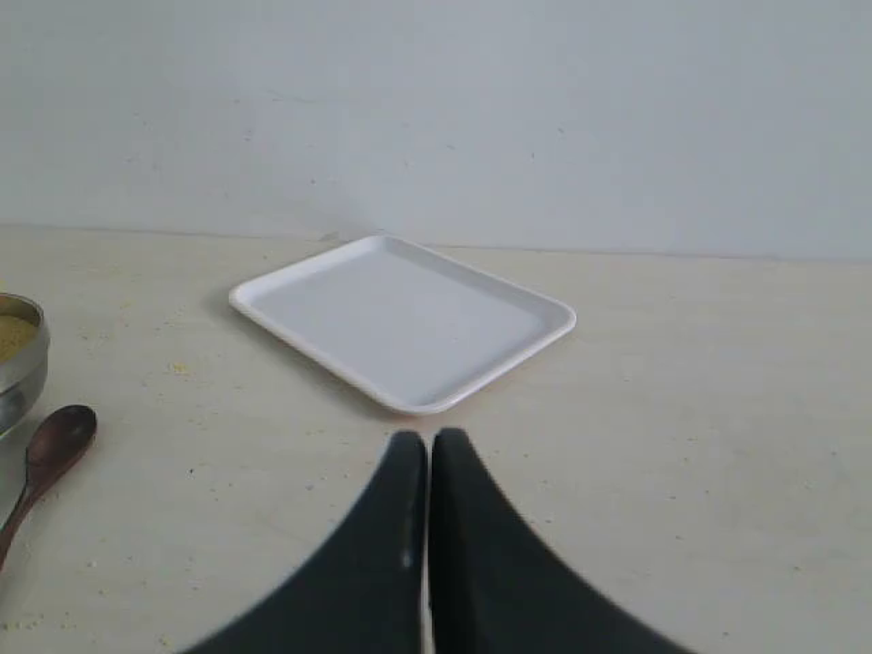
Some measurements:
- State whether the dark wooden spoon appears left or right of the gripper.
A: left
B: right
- A
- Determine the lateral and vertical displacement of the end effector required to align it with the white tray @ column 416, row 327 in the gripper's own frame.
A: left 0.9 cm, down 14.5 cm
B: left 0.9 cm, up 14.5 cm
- A
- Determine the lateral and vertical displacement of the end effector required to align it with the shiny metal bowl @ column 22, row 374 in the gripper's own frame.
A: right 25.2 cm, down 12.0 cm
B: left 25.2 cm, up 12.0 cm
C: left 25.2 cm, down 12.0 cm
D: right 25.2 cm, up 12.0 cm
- C
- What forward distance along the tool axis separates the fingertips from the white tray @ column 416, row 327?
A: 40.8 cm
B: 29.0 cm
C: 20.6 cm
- A
